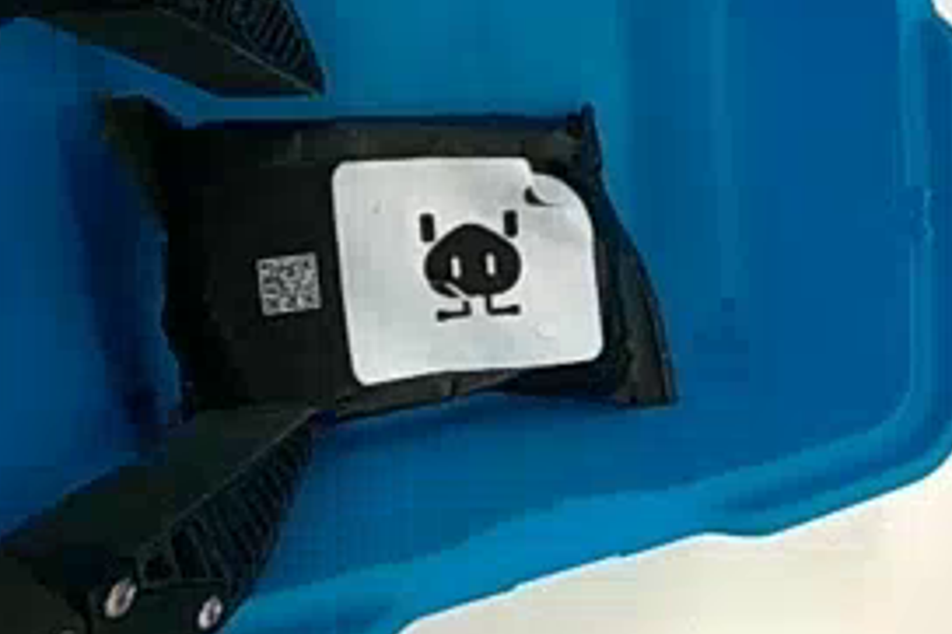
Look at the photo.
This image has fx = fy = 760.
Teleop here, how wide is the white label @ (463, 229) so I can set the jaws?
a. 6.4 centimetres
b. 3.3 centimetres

a.

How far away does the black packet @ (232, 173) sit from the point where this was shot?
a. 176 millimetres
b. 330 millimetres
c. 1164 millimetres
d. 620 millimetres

a.

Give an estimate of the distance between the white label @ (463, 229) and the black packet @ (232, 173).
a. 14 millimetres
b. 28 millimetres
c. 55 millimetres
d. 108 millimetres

c.

